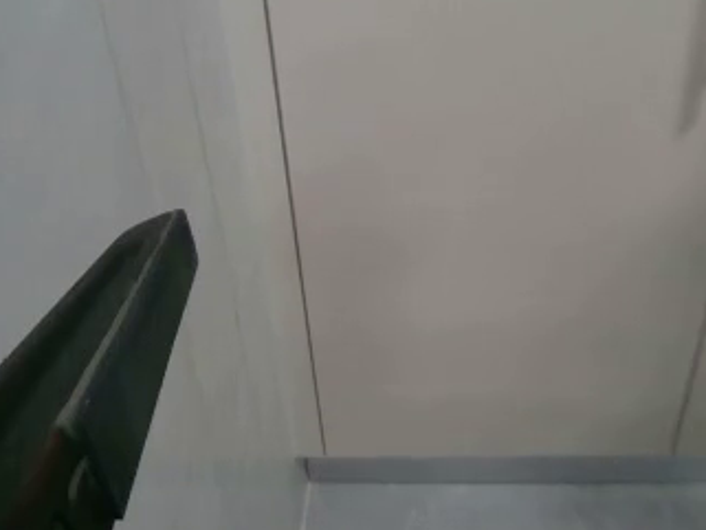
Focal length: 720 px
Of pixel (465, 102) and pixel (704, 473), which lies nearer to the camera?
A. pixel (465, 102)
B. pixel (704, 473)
A
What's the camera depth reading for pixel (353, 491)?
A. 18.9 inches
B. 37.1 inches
B
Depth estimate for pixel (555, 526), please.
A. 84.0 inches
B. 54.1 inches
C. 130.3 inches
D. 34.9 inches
D
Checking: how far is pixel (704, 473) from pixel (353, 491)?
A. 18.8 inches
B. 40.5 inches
A
